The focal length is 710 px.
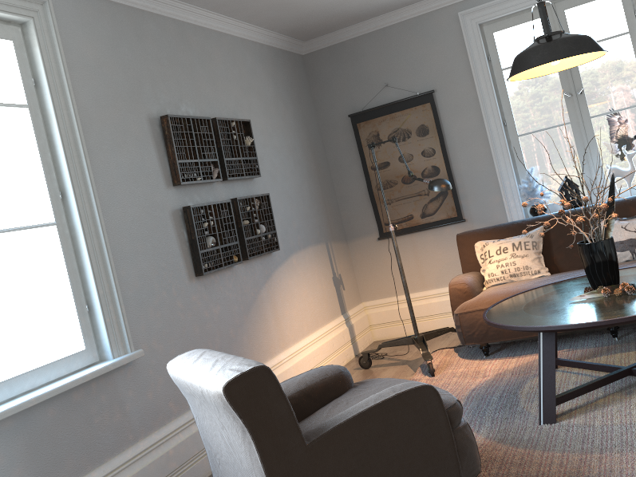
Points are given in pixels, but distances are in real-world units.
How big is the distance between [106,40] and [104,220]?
104 centimetres

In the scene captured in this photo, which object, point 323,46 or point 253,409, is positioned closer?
point 253,409

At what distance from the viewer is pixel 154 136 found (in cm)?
405

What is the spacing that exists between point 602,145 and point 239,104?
2.84m

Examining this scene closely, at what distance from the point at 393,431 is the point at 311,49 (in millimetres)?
4499

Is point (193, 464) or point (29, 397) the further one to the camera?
point (193, 464)

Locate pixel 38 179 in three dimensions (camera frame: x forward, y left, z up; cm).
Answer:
(342, 135, 29)

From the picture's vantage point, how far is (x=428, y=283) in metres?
6.14

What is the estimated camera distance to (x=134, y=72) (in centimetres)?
399

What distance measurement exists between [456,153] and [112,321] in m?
3.47

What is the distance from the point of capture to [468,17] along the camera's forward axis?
225 inches

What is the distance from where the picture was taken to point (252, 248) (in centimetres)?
469

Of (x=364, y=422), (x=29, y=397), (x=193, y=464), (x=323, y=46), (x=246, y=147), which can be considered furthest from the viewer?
(x=323, y=46)

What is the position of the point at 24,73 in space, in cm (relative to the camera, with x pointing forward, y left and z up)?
(329, 137, 77)

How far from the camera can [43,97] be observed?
11.0 ft

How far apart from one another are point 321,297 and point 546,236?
5.83 feet

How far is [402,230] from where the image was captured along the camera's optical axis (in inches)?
241

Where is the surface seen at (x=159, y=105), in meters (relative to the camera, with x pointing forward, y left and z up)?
(4.15, 0.94, 0.78)

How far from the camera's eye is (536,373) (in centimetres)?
414

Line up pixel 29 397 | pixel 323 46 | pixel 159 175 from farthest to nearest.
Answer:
pixel 323 46 → pixel 159 175 → pixel 29 397

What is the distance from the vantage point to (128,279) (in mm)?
3611

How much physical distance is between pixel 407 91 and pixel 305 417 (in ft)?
12.2

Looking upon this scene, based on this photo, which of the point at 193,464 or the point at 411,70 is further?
the point at 411,70
